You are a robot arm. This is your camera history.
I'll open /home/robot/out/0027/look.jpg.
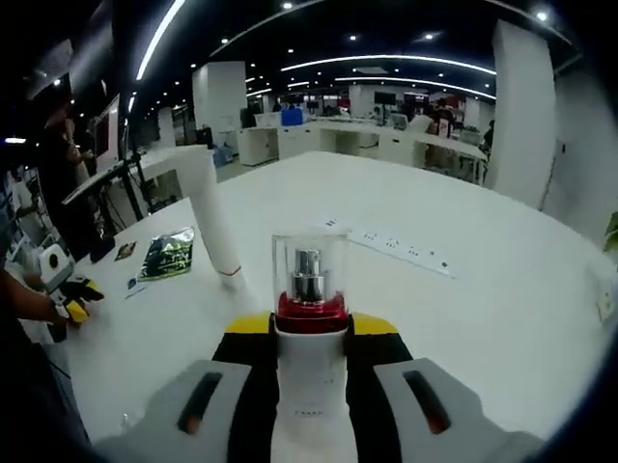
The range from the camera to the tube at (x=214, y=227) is 20.7 cm.
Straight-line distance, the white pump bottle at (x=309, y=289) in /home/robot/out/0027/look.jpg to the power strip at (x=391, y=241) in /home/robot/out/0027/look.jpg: 28.0 cm.
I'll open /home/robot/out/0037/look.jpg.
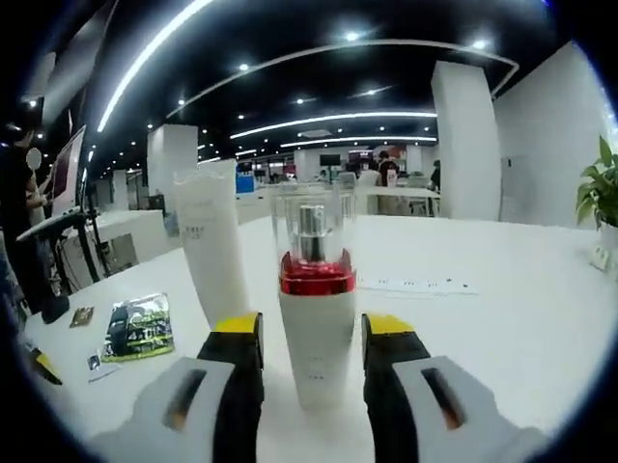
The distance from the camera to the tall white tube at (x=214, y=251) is 12.0 cm.
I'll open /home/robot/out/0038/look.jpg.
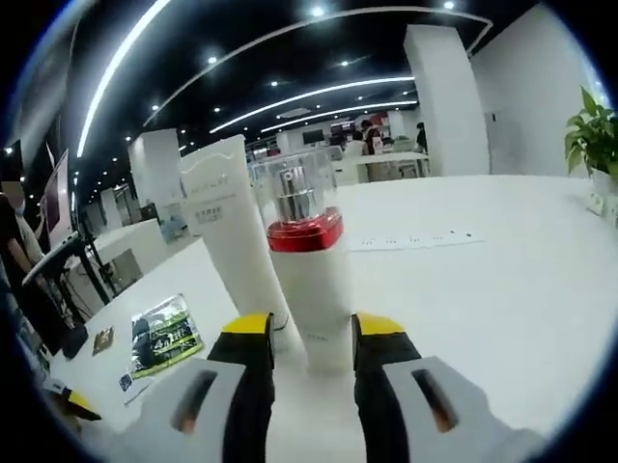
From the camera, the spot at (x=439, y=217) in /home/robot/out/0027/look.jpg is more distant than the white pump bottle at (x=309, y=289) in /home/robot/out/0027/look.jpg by 30.8 cm.
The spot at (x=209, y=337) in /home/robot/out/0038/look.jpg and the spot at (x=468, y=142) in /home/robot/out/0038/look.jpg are 272.9 cm apart.
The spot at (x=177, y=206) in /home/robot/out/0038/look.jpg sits 358.3 cm from the camera.
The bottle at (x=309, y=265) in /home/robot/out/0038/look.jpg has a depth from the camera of 10.1 cm.
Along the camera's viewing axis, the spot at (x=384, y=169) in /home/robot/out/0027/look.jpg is 72.8 cm out.
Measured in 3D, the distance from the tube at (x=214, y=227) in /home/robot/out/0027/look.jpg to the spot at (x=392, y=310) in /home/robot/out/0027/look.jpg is 23.1 cm.
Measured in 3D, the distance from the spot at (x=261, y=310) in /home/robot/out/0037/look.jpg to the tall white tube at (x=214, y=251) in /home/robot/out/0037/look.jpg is 16.7 cm.
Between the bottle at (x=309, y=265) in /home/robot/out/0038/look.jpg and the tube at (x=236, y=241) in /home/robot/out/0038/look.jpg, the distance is 5.6 cm.
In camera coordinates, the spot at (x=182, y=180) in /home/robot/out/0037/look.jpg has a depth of 10.6 cm.
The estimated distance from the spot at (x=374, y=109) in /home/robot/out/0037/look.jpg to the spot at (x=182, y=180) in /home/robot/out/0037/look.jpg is 474.4 cm.
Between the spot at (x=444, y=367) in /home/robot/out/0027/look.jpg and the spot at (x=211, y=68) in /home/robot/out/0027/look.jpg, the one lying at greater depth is the spot at (x=211, y=68) in /home/robot/out/0027/look.jpg.
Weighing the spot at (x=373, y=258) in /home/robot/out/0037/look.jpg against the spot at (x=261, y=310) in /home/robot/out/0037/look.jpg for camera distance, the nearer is the spot at (x=261, y=310) in /home/robot/out/0037/look.jpg.
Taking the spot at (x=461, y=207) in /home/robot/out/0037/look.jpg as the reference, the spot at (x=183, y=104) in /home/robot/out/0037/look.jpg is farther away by 101.4 cm.
